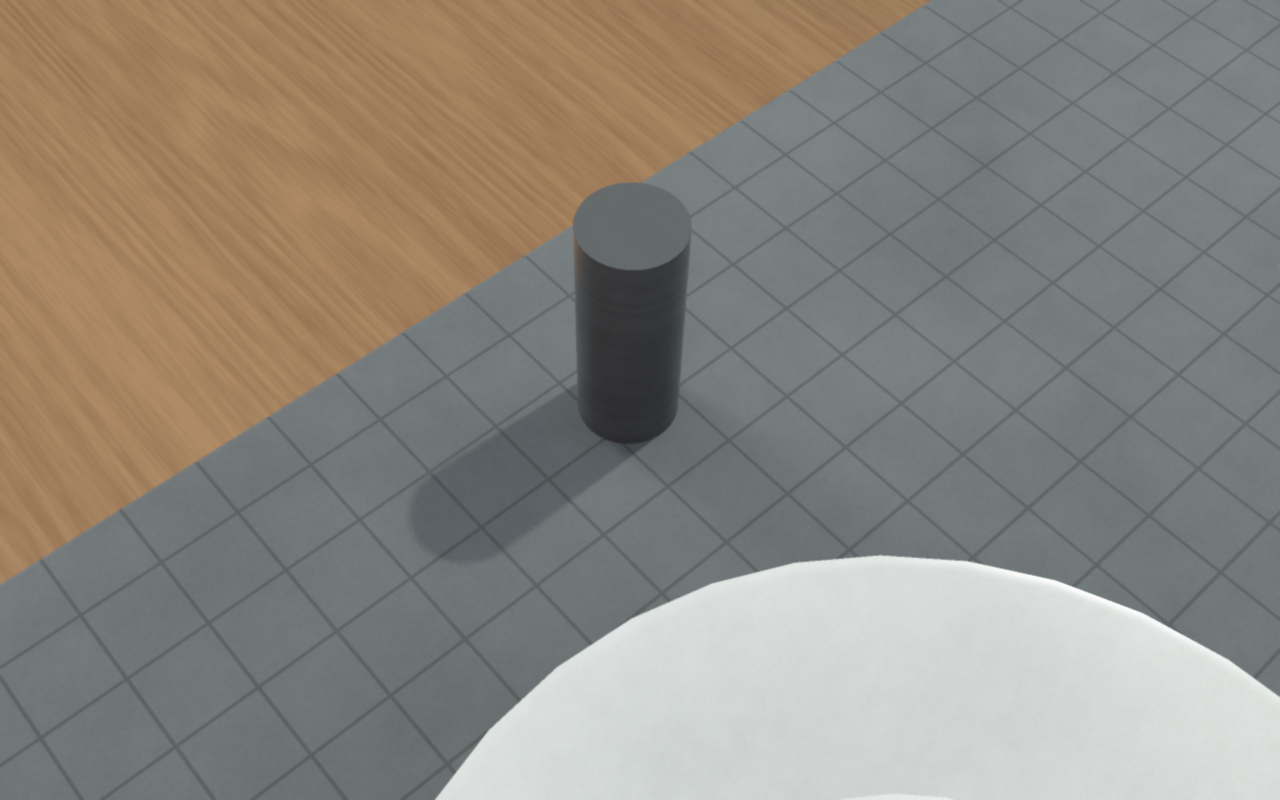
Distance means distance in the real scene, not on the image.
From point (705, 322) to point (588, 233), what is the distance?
0.074m

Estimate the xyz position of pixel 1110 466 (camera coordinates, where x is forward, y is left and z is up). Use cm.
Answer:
(32.4, -11.1, -1.6)

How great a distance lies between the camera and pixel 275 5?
135.9cm

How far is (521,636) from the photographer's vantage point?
0.969ft

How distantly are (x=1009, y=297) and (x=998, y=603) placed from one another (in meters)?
0.102

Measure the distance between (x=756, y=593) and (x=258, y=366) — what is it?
88.6 cm

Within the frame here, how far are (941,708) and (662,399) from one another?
9.2 centimetres

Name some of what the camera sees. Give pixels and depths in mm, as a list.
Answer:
- cylinder (630, 309): 284 mm

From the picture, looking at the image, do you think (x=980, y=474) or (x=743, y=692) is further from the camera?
(x=980, y=474)

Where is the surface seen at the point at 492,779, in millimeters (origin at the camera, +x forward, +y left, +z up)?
(257, 28, -71)

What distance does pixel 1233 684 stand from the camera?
0.886 feet

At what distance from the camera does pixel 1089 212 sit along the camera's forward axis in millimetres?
372

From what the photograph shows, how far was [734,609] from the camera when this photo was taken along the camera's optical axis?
0.278 meters

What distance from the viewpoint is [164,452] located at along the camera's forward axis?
3.446ft

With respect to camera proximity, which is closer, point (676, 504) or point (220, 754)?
point (220, 754)

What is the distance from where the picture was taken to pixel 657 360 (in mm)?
301

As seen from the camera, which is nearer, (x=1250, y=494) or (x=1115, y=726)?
(x=1115, y=726)

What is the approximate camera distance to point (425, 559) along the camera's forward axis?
1.003ft
